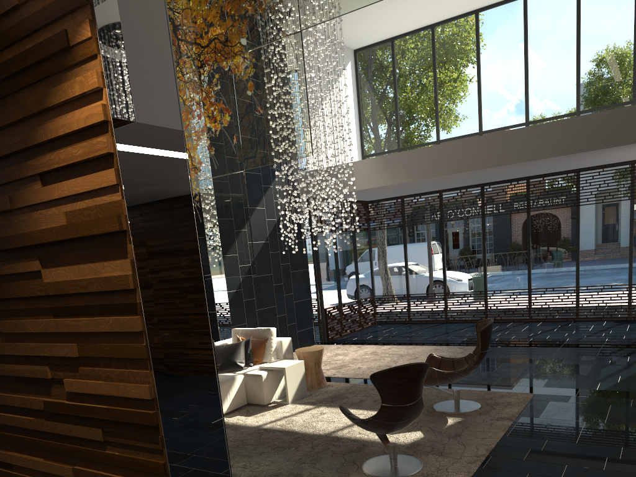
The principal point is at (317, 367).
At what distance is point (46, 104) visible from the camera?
1.77m

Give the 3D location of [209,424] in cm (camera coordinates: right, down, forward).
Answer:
(-42, 22, 206)

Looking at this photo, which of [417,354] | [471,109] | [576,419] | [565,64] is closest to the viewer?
[576,419]

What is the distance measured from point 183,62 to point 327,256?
313 inches

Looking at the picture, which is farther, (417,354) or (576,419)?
(417,354)

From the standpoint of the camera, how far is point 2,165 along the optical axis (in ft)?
6.59

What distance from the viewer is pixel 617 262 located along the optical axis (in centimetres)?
978

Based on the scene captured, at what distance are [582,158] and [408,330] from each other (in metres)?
4.40

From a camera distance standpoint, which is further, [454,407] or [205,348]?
[454,407]

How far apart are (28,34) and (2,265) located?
0.85m

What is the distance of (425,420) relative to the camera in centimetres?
539

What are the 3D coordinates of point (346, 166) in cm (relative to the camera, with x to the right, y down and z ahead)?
(52, -364, 969)

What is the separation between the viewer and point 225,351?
6.69 metres

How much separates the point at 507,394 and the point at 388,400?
2.66m

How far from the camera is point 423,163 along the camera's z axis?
352 inches

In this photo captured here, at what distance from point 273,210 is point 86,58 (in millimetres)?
7904

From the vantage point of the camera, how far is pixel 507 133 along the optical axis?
8157mm

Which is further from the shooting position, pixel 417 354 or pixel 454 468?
pixel 417 354

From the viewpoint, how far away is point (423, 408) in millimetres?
4131

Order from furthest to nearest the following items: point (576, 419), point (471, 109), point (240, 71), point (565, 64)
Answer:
point (471, 109), point (565, 64), point (576, 419), point (240, 71)

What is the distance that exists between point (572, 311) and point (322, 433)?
23.8 ft

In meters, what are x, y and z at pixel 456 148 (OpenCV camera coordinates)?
(2.22, -3.52, 8.61)

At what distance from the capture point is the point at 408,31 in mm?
10804
